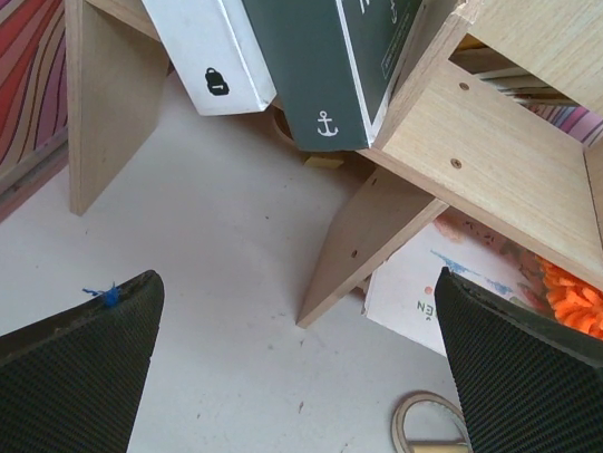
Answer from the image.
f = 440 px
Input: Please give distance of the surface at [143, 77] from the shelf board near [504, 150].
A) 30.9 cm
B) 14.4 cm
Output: A)
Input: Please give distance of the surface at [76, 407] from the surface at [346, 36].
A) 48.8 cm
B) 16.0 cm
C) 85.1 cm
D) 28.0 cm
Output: B)
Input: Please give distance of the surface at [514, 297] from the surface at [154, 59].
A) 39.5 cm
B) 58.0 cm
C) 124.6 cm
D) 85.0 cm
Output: A)
